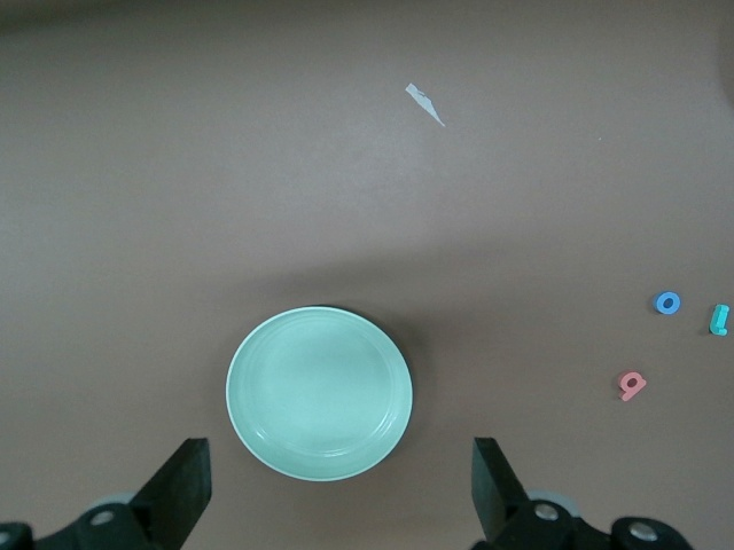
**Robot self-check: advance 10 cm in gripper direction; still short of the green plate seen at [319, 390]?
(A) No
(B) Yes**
(B)

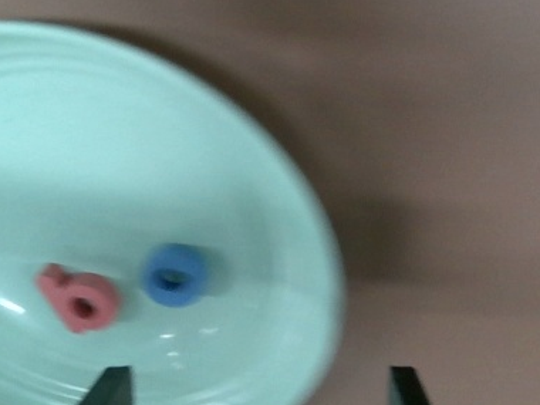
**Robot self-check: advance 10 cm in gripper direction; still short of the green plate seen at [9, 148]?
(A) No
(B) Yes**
(A)

